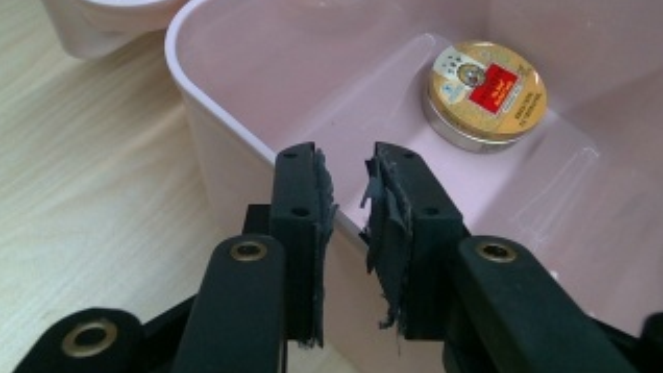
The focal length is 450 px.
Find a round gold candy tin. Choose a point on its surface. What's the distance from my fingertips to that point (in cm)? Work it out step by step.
Where the fingertips would meet: at (344, 190), depth ≈ 11.4 cm
Round gold candy tin: at (486, 90), depth ≈ 26.5 cm
Ahead = object depth − fingertip depth = 26.5 − 11.4 = 15.1 cm
Right of the fingertips ≈ 9.6 cm
Down from the fingertips ≈ -4.9 cm
Total distance = √(ahead² + right² + down²) = √(15.1² + 9.6² + (-4.9)²) = 18.6 cm
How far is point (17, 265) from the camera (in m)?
0.219
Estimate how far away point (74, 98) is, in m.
0.269
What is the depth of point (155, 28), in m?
0.158
